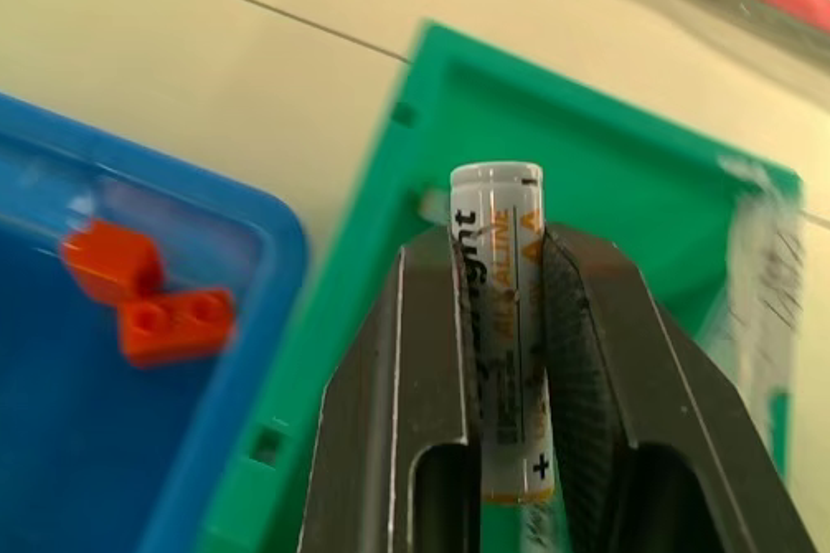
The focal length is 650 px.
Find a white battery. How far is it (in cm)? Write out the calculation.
Location: (502, 291)
Edges: (494, 162), (507, 502)
Size in the image = √((507 - 494)² + (502 - 162)²) = 340 px
Actual size ≈ 4.6 cm
Distance = focal length · actual size / size in the image = 650 · 4.6 / 340 = 8.8 cm
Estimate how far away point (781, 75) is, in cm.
31.3
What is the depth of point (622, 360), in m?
0.06
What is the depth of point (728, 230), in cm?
19.1
